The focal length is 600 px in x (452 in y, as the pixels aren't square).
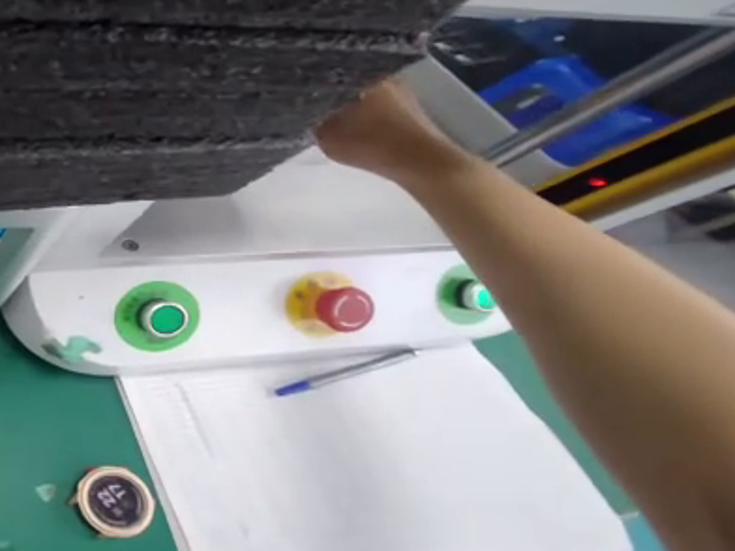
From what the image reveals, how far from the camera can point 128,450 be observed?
15.94 inches

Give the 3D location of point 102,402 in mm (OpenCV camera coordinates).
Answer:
(-147, 120, 409)

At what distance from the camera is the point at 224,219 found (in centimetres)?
43.5

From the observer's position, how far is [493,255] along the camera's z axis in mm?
381

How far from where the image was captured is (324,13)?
4.84 inches

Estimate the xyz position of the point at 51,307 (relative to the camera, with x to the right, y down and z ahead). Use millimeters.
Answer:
(-156, 35, 345)

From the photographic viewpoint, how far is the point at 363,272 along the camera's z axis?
543 millimetres

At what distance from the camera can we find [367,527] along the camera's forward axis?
1.583 feet

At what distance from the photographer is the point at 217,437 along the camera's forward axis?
45.2cm

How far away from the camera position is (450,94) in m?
0.639

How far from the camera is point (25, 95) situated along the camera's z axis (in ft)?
0.329
